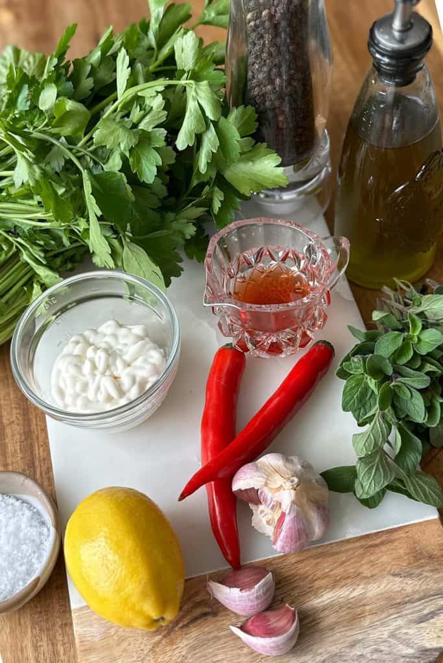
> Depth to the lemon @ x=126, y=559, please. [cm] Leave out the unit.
61.0
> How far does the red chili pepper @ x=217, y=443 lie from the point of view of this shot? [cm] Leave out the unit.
68.4
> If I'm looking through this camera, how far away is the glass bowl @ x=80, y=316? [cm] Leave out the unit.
75.1
